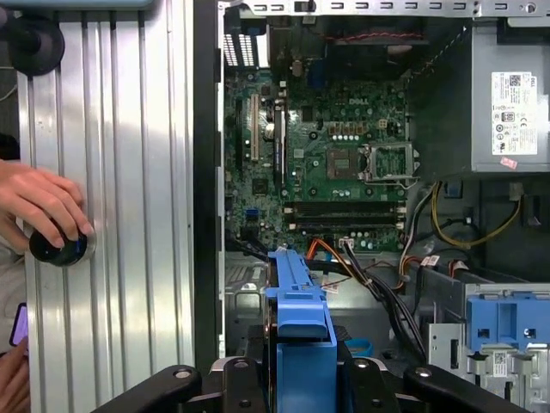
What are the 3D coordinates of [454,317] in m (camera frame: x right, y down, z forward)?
(0.179, 0.105, 0.334)

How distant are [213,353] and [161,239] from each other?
22.2 centimetres

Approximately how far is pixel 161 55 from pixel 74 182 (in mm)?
216

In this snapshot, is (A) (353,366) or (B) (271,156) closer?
(A) (353,366)

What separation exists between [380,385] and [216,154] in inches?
9.62

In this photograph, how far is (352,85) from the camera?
45.6 cm

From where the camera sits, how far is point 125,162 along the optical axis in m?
0.478

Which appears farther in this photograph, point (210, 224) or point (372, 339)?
point (372, 339)

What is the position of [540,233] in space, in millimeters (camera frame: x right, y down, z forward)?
(277, 24, 350)

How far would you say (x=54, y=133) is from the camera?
477 millimetres

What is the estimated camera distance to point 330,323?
0.128 m

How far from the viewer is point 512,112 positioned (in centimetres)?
31.6

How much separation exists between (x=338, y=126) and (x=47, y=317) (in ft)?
1.591

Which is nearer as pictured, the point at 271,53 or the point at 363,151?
the point at 271,53

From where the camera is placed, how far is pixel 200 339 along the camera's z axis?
0.299 m

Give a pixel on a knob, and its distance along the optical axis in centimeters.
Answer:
(59, 248), 42.5 centimeters

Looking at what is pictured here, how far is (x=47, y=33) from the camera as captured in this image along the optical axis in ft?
1.530

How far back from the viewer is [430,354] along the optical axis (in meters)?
0.318
